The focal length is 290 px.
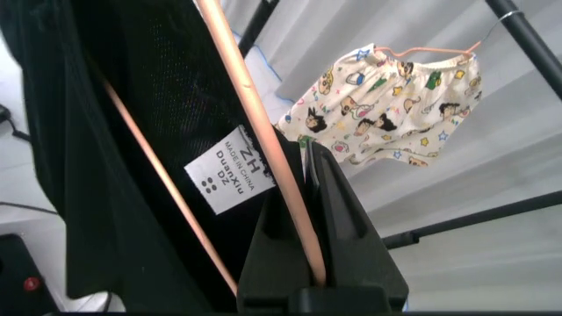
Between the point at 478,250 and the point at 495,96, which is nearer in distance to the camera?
the point at 495,96

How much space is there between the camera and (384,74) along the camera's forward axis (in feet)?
1.825

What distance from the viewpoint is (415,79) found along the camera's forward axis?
0.561m

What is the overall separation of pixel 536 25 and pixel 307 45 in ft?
2.985

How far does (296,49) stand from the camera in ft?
5.142

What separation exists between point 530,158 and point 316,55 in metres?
0.977

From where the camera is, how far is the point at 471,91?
555 millimetres

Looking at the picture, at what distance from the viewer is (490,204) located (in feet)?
3.428

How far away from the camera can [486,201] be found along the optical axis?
1056mm

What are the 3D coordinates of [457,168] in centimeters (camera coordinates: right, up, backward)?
(69.8, -4.2, -110.9)

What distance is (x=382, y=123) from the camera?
0.648 metres

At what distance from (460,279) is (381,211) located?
0.436 metres

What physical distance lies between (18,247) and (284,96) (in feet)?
4.426

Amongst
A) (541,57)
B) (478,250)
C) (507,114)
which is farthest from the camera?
(478,250)

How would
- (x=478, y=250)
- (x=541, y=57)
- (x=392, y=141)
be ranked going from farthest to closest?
(x=478, y=250), (x=392, y=141), (x=541, y=57)

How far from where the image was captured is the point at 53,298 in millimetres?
663

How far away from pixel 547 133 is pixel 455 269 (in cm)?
68.3

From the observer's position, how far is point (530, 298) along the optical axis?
1038 mm

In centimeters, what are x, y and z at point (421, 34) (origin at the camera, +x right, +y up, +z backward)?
(54.2, 47.5, -108.0)

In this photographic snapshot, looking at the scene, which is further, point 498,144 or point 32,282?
point 498,144

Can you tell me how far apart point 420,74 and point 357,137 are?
0.201 m

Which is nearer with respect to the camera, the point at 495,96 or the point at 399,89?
the point at 399,89

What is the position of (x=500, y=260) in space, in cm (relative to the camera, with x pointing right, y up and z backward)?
(85.6, -39.7, -108.7)
